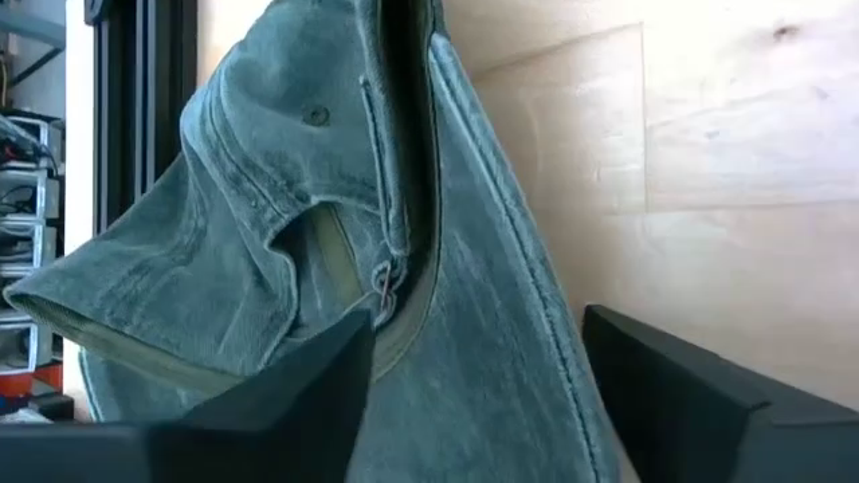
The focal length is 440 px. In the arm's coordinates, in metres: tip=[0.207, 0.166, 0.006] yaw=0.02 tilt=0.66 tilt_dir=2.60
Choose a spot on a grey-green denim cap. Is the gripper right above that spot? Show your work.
Grey-green denim cap: at (443, 269)
Spot straight below the gripper: (473, 321)
Error right in the picture ≈ -0.006 m
Error up in the picture ≈ 0.014 m
Picture right, in the arm's axes = (cos(yaw), sin(yaw)) = (cos(0.02), sin(0.02)) = (1.000, 0.020)
Picture up, in the arm's axes = (-sin(yaw), cos(yaw)) = (-0.020, 1.000)
Move = error right · picture right + error up · picture up = -0.006 · (1.000, 0.020) + 0.014 · (-0.020, 1.000) = (-0.006, 0.014) m
Goal = tip + move = (0.207, 0.166) + (-0.006, 0.014) = (0.201, 0.180) m
Distance to move = √((-0.006)² + 0.014²) = 0.015 m
Lined up (within 0.02 m)? 0.015 < 0.02, so yes
